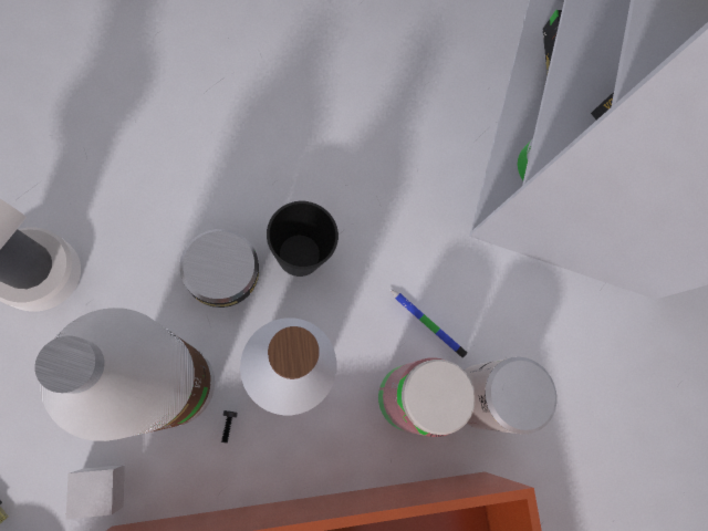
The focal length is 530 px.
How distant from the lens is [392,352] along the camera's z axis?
2.043 feet

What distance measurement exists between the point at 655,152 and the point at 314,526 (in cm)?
41.3

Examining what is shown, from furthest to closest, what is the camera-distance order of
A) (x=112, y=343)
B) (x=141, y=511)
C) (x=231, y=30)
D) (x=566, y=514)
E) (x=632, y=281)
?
1. (x=231, y=30)
2. (x=632, y=281)
3. (x=566, y=514)
4. (x=141, y=511)
5. (x=112, y=343)

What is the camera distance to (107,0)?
0.685 metres

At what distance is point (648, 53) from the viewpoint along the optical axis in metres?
0.403

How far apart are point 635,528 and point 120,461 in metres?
0.579

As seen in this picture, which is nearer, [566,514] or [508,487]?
[508,487]

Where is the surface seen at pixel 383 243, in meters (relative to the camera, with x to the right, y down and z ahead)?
(0.036, -0.027, 0.655)

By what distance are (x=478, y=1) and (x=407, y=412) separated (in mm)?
601

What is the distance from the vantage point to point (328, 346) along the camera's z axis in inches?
16.37

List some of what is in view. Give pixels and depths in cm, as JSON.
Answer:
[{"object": "bottle", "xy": [122, 376], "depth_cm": 31.7}, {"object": "cup", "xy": [302, 237], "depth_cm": 63.8}, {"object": "can", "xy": [511, 396], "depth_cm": 51.7}]

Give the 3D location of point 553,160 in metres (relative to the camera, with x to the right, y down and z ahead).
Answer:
(0.177, -0.093, 0.470)

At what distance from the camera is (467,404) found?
0.496m

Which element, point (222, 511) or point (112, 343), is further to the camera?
point (222, 511)

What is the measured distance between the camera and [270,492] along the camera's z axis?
0.566 meters

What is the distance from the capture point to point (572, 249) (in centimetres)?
62.2

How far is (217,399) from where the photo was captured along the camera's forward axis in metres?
0.582

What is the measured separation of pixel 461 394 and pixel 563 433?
210mm
